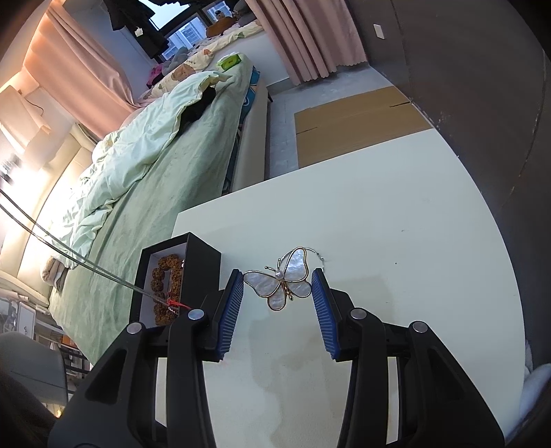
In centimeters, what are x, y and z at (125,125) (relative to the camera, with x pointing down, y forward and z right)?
(-80.1, 128.0, -122.5)

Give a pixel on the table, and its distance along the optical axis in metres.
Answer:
[396, 242], 0.180 metres

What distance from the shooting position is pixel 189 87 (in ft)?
2.11

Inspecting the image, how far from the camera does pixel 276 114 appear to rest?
135.3cm

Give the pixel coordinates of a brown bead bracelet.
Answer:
(164, 286)

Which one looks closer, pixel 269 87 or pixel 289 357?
pixel 289 357

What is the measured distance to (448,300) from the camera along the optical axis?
0.13 metres

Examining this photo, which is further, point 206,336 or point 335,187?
point 335,187

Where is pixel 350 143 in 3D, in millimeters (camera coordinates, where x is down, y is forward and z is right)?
(-374, 900, 349)

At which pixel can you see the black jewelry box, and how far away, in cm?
(192, 262), 22.0 cm

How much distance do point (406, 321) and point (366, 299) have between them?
4.4 cm

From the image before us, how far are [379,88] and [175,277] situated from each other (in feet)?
4.68

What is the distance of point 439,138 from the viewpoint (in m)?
0.20

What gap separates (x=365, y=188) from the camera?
0.740ft

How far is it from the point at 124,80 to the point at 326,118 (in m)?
1.77

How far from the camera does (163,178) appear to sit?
1.728 ft

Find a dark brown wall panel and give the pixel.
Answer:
(482, 86)

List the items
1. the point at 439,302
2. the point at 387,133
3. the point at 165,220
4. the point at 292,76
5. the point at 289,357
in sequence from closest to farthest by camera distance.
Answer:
the point at 439,302 → the point at 289,357 → the point at 165,220 → the point at 387,133 → the point at 292,76

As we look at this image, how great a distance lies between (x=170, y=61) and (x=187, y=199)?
2.17 meters

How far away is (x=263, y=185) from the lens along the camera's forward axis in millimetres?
307

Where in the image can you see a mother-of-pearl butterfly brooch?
(283,281)

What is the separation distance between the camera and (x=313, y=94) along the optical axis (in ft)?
4.22
